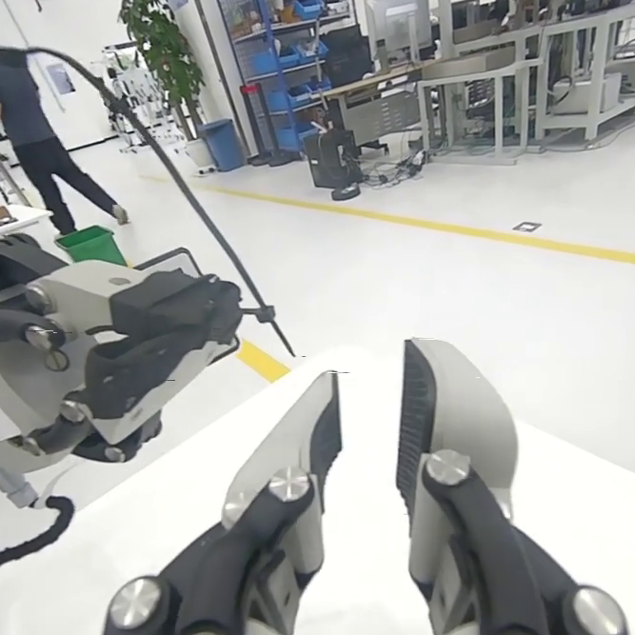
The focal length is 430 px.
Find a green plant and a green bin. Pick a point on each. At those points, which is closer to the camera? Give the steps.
Green plant: at (148, 16), depth ≈ 424.4 cm
Green bin: at (88, 244), depth ≈ 218.3 cm
Comparison: 218.3 < 424.4
Closer: green bin
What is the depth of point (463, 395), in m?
0.102
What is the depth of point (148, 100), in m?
5.516
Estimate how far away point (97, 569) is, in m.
0.393
